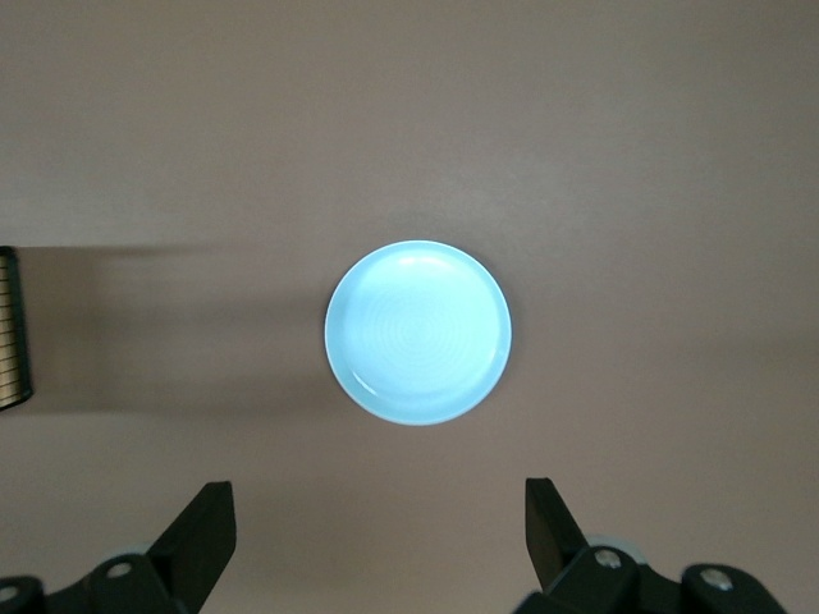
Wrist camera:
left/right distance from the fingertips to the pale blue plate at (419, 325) 2.0 centimetres right
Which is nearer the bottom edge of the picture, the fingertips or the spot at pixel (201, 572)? the spot at pixel (201, 572)
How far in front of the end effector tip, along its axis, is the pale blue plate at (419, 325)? 33.4 centimetres
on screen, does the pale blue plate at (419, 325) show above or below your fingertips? above
